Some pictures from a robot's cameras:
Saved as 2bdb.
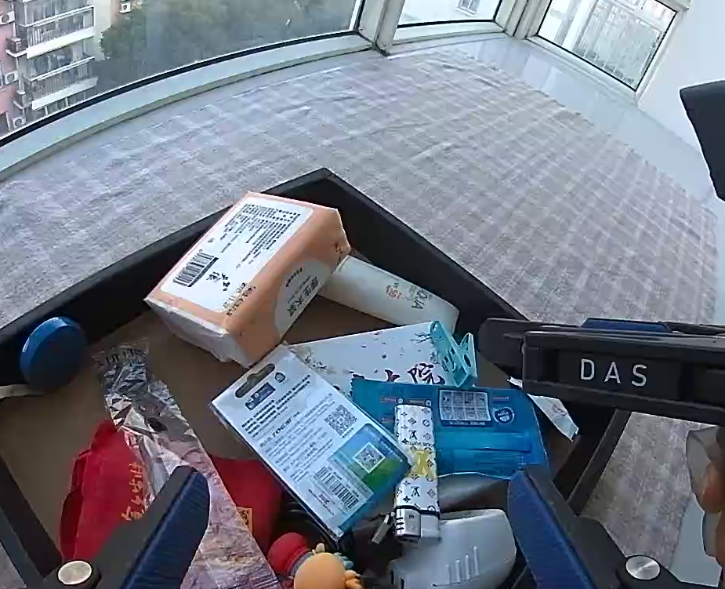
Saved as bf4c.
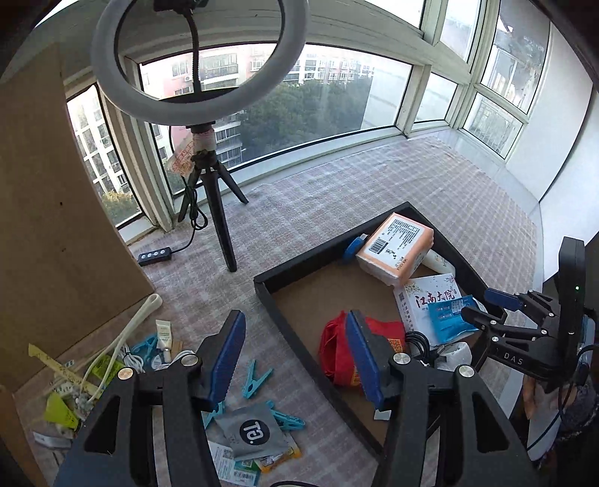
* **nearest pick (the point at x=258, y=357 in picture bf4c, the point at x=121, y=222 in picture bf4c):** point at x=258, y=357 in picture bf4c
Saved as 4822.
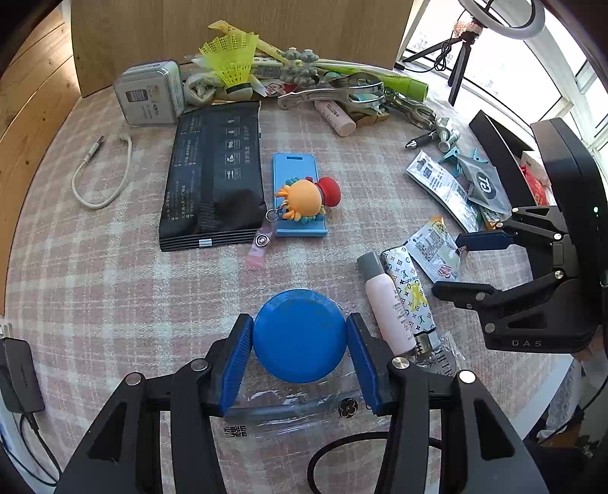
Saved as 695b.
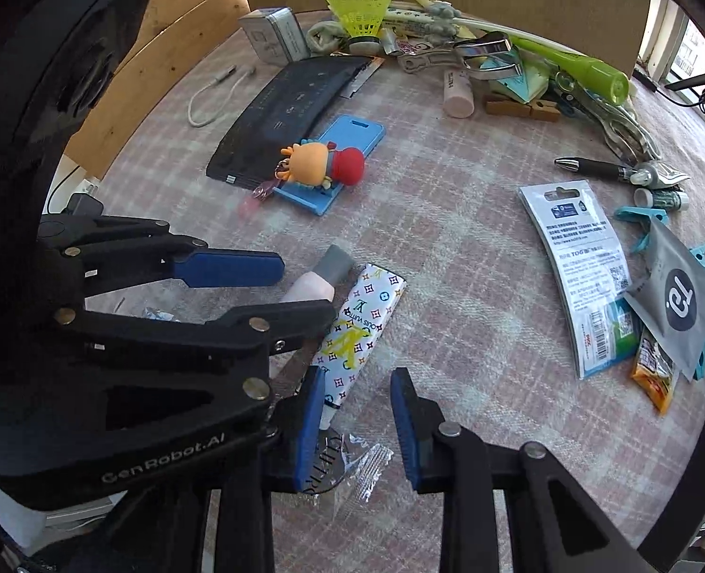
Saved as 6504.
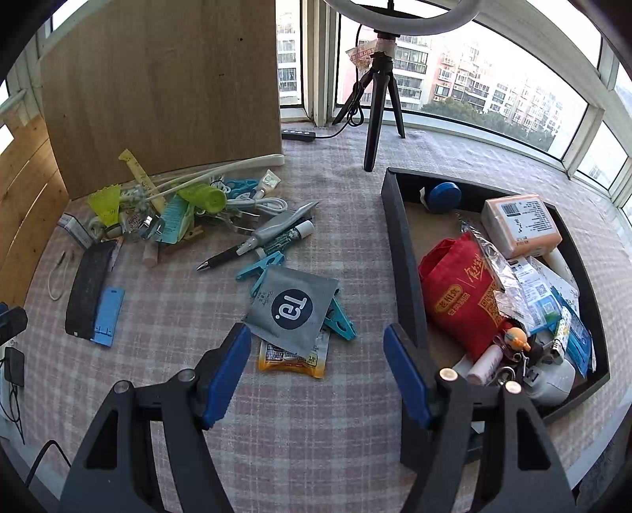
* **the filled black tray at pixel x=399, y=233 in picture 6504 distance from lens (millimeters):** 230
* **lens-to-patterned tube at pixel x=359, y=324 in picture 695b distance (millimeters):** 128
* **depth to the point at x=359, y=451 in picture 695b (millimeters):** 122
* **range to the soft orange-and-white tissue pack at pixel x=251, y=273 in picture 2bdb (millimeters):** 273
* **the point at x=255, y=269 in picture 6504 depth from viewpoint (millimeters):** 240
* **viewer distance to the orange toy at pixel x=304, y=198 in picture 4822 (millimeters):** 147
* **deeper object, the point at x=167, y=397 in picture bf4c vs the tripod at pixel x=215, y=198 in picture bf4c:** tripod at pixel x=215, y=198 in picture bf4c
